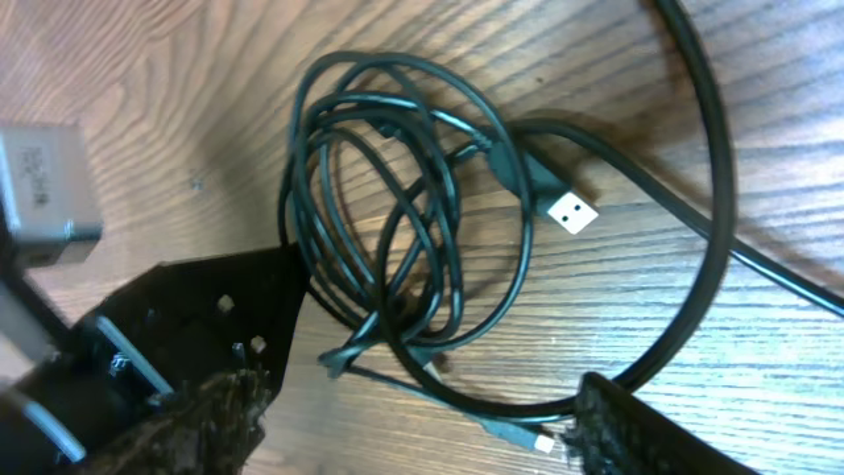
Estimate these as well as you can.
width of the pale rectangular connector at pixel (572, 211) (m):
0.014
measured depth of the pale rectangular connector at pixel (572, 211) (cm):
14.7
